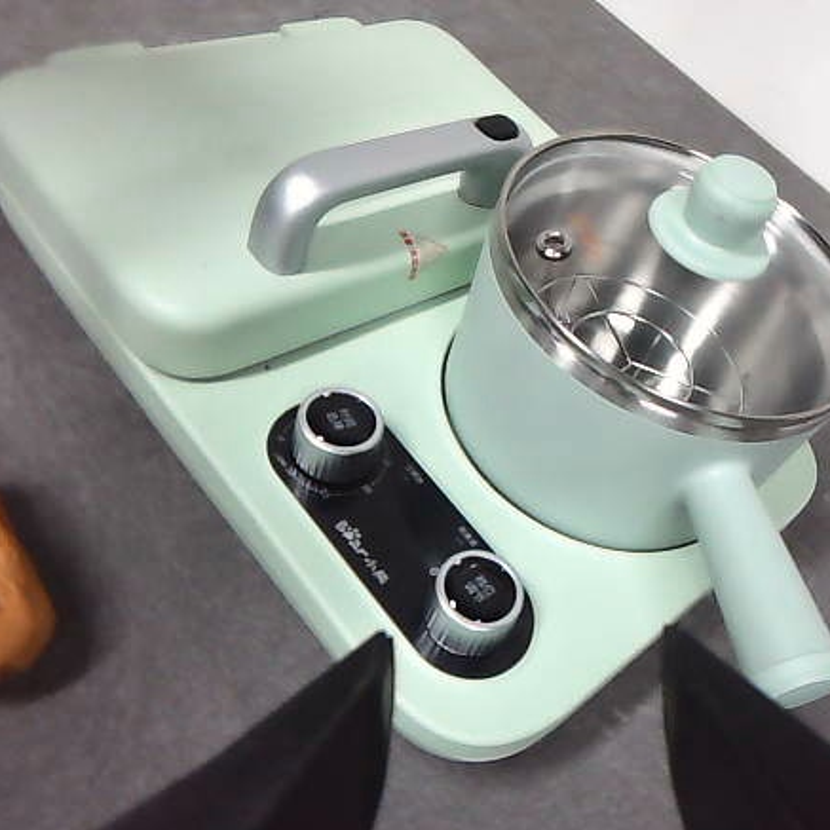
Input: Where is the chrome handle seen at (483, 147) left-right relative to the gripper fingers, and how far? I need it in inches.
Output: 0.7 inches left.
Input: Along the approach vector, what's the offset from the TCP to the chrome handle? I need it in inches.
Output: 11.3 inches.
